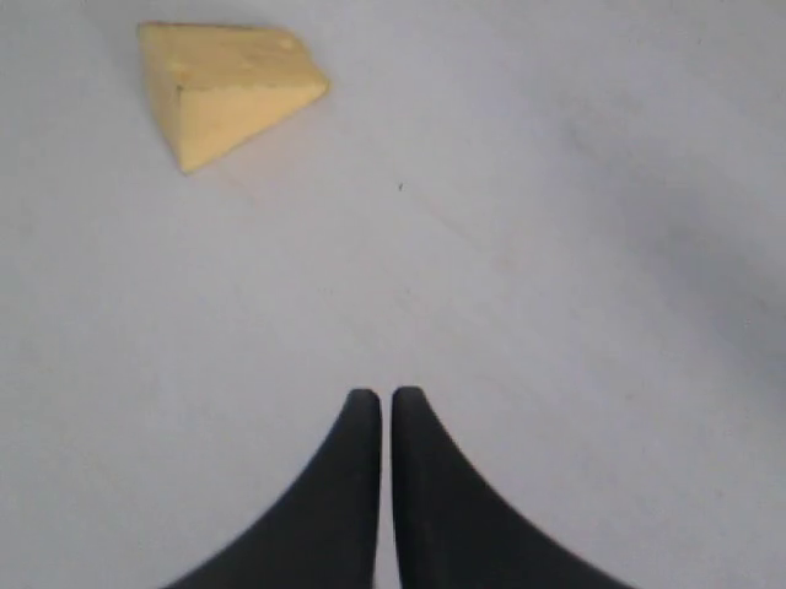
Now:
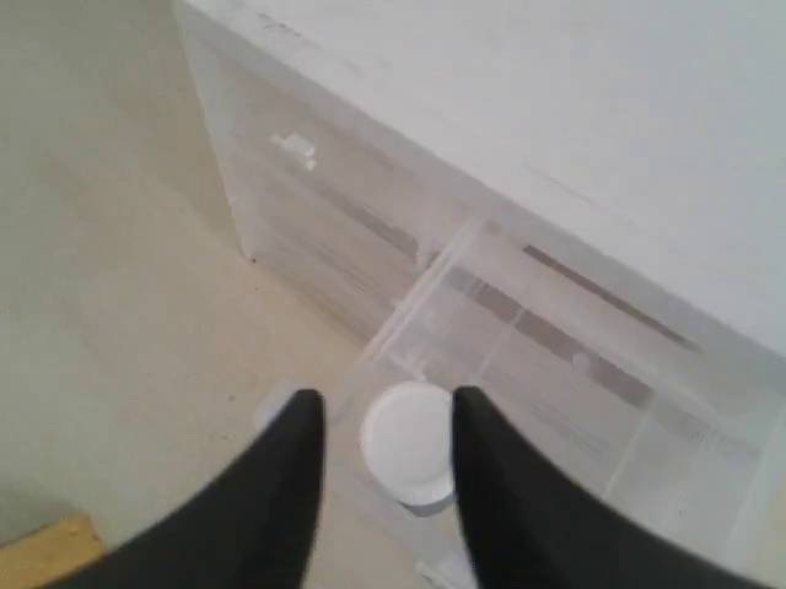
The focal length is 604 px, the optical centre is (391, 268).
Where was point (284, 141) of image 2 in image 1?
out of view
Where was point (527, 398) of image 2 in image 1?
out of view
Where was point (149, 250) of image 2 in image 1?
out of view
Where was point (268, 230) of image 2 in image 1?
out of view
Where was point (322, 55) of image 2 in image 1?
out of view
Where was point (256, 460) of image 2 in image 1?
on the gripper
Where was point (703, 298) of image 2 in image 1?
out of view
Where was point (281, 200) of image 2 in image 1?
out of view
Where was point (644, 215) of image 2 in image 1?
out of view
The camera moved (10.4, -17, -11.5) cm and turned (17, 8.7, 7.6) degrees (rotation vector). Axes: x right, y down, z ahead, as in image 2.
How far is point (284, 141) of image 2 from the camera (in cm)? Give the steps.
Match in image 1: out of view, so can't triangulate
Depth by eye ≈ 32.8 cm
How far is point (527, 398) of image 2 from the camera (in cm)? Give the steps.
Match in image 1: out of view, so can't triangulate
Depth by eye ≈ 35.0 cm
